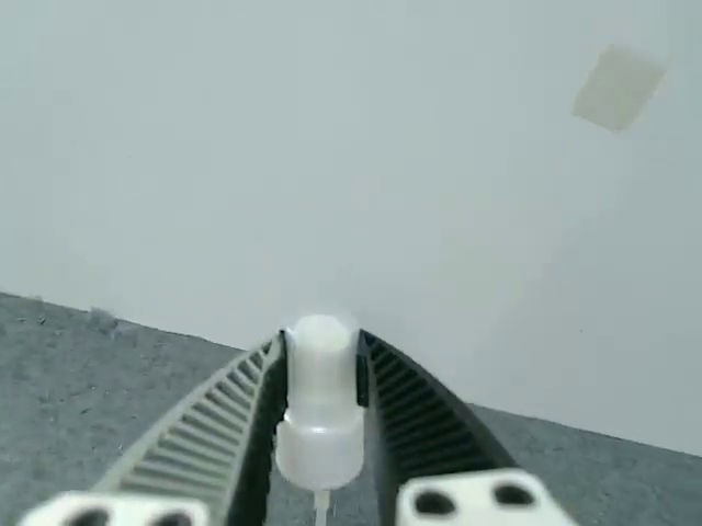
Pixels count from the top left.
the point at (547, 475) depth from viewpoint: 0.480 meters
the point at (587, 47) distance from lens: 0.374 meters
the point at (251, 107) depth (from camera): 0.418 meters
